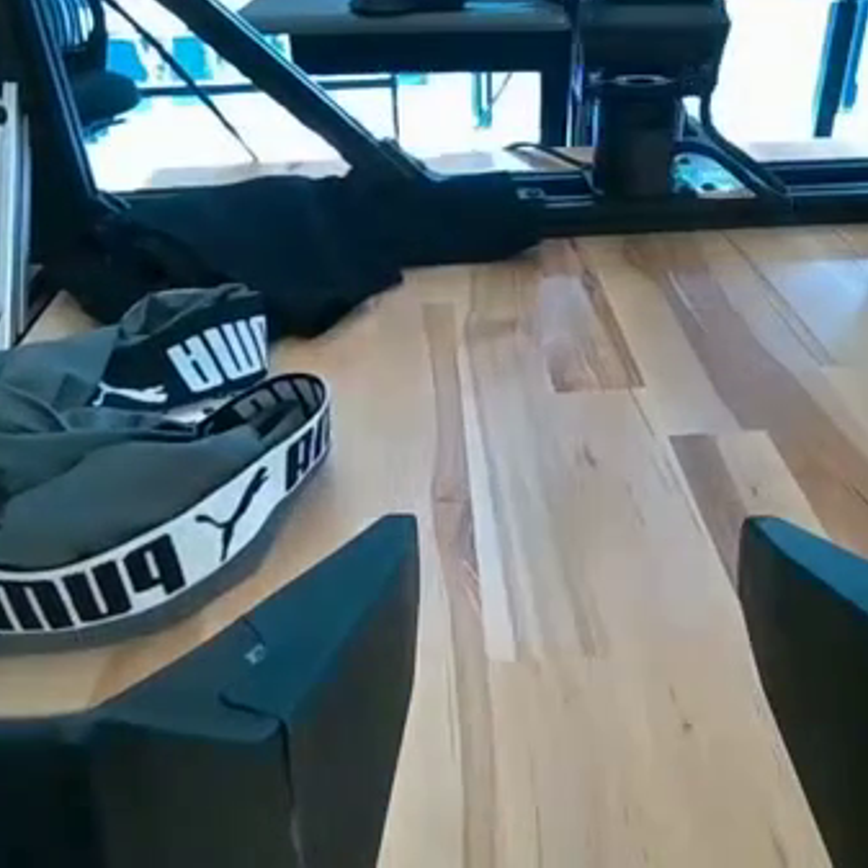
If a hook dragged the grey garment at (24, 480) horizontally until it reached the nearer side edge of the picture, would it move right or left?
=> Left.
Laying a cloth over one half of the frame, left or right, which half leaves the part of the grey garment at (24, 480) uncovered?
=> Right.
